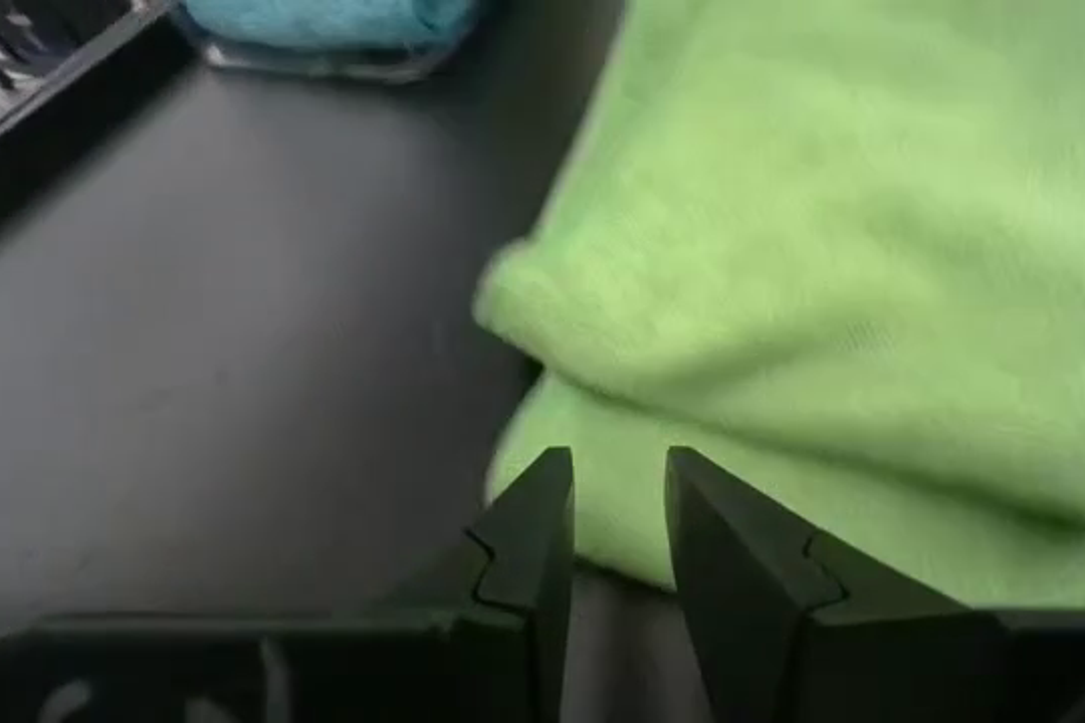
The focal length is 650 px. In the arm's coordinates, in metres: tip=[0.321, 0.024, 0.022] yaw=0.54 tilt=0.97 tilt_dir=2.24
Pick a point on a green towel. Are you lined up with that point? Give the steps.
Green towel: pixel (871, 294)
Going straight down, the gripper lands at: (644, 557)
Gap right in the image ≈ 0.058 m
Gap up in the image ≈ 0.055 m
Image right, in the arm's axes = (cos(yaw), sin(yaw)) = (cos(0.54), sin(0.54)) = (0.858, 0.514)
Image up, in the arm's axes = (-sin(yaw), cos(yaw)) = (-0.514, 0.858)
Move = gap right · image right + gap up · image up = 0.058 · (0.858, 0.514) + 0.055 · (-0.514, 0.858) = (0.021, 0.077) m
Goal = tip + move = (0.321, 0.024) + (0.021, 0.077) = (0.342, 0.101) m
Distance to move = √(0.021² + 0.077²) = 0.080 m
Lined up (within 0.02 m)? 0.080 ≥ 0.02, so no
